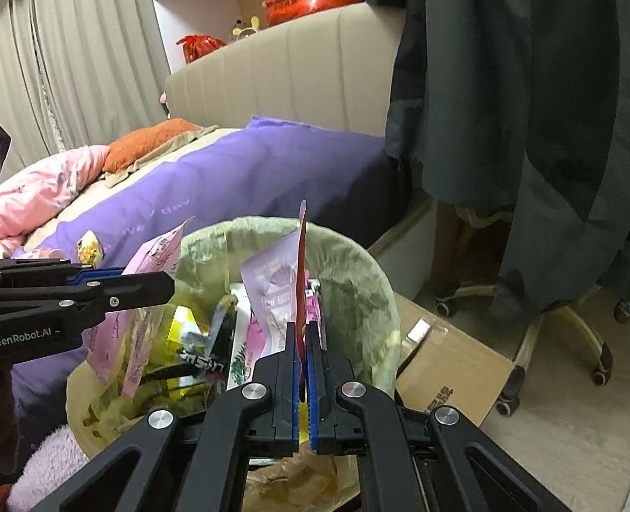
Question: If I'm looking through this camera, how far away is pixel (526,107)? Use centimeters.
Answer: 27.6 centimeters.

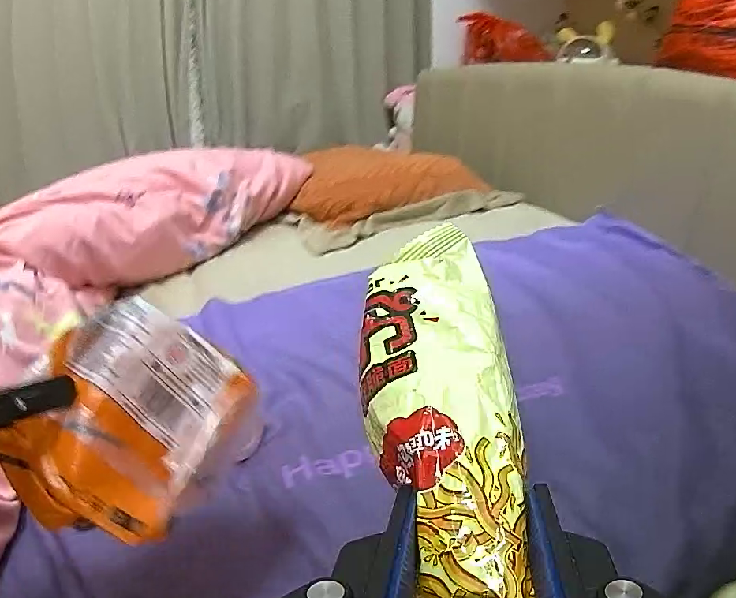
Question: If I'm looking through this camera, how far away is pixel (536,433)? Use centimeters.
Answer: 37.2 centimeters.

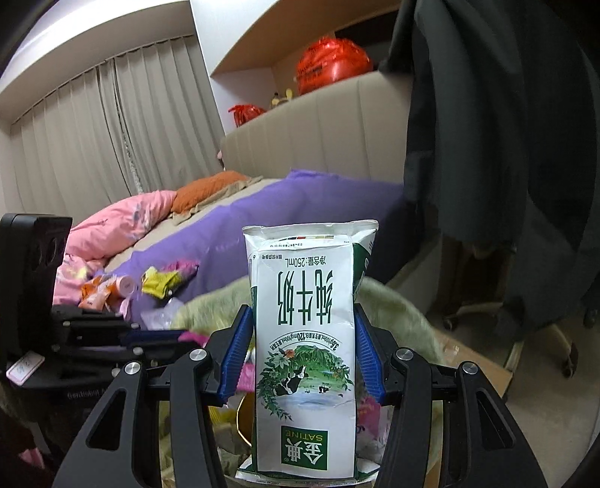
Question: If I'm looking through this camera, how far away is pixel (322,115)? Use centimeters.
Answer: 69.5 centimeters.

